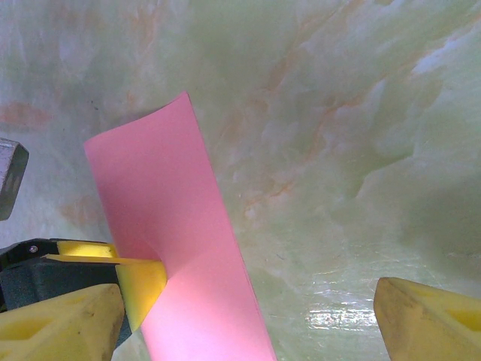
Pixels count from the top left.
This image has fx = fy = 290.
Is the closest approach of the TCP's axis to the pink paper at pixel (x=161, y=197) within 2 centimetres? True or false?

False

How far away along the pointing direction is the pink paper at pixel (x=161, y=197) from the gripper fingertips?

~10.4 centimetres

